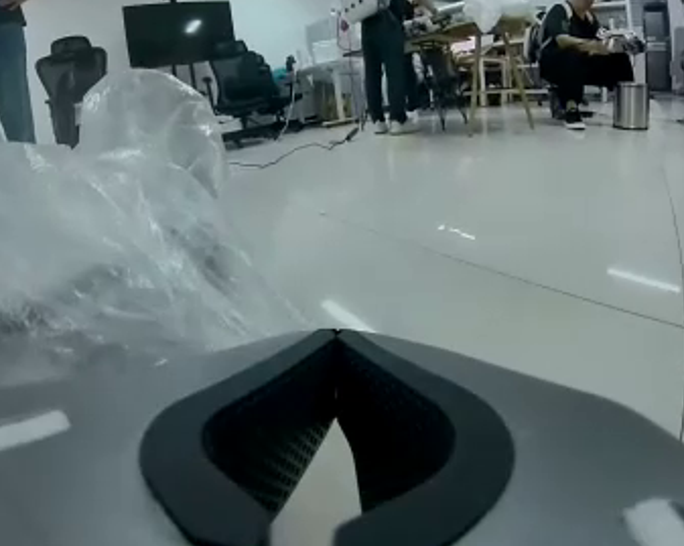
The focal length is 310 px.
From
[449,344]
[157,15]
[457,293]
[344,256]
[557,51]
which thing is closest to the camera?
[449,344]

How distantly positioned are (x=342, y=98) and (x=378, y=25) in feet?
5.465

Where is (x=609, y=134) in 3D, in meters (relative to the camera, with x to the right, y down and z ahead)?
(1.590, -0.703, 1.322)

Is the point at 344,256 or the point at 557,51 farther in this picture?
the point at 557,51

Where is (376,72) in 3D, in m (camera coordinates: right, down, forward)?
(0.271, -1.510, 1.979)

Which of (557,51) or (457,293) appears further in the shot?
(557,51)

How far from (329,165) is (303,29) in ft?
11.930

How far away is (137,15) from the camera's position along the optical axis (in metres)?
2.032

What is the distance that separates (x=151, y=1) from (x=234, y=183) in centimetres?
325.2

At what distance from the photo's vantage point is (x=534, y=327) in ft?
1.286

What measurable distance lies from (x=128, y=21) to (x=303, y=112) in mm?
2582

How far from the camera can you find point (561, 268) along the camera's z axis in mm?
483

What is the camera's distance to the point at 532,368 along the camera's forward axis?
1.121 ft

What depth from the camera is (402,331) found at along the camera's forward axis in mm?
437

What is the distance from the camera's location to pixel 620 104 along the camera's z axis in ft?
4.474

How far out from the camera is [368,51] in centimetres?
187.8

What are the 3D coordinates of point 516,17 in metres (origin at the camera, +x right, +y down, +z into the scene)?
(1.002, -1.350, 1.163)

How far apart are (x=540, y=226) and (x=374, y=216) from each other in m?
0.410

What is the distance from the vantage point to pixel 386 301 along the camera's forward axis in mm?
499

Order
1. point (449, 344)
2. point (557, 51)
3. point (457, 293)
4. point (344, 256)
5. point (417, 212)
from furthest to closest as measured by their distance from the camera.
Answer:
point (557, 51)
point (417, 212)
point (344, 256)
point (457, 293)
point (449, 344)

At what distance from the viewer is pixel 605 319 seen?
36.6 centimetres

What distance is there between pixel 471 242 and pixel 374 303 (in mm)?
268

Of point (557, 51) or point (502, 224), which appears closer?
point (502, 224)
